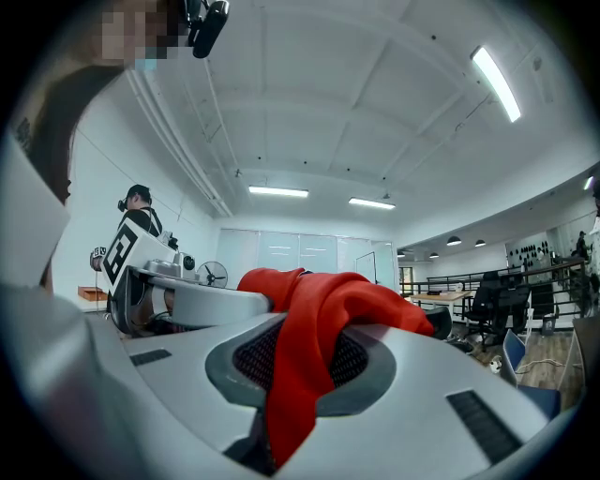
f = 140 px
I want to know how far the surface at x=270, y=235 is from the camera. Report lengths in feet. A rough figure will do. 13ft
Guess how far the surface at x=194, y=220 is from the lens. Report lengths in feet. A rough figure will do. 9ft
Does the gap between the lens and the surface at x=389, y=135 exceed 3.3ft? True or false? true
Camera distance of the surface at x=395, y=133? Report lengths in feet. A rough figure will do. 7ft
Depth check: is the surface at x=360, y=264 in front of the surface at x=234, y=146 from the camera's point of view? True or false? false
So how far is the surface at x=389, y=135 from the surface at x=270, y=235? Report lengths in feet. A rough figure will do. 12ft
